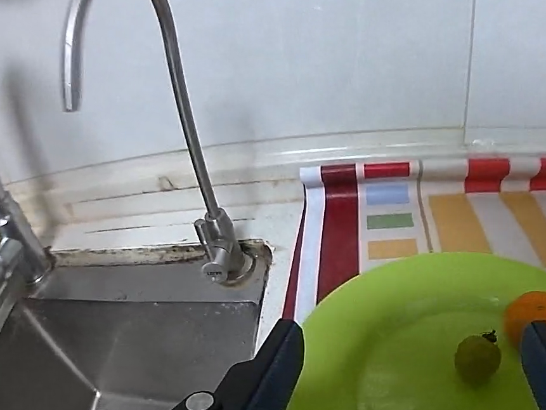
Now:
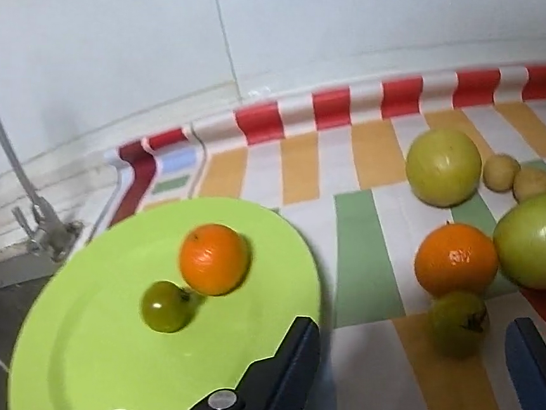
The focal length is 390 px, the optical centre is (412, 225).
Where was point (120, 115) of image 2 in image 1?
[319, 131]
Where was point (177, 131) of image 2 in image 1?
[402, 165]
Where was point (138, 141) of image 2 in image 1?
[350, 166]
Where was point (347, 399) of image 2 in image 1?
out of view
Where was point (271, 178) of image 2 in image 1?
[515, 235]
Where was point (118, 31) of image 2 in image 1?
[348, 38]
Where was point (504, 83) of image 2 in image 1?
out of view
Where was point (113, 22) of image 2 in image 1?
[343, 26]
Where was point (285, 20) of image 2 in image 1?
[527, 82]
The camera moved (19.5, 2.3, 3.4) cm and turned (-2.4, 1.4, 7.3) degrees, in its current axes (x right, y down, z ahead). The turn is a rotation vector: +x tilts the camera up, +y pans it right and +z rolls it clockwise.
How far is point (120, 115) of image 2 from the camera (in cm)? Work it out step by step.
Match in image 1: (319, 131)
Lens distortion: too large to triangulate
Estimated depth ≈ 30.6 cm
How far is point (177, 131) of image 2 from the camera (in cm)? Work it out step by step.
Match in image 1: (402, 165)
Lens distortion: too large to triangulate
Estimated depth ≈ 31.1 cm
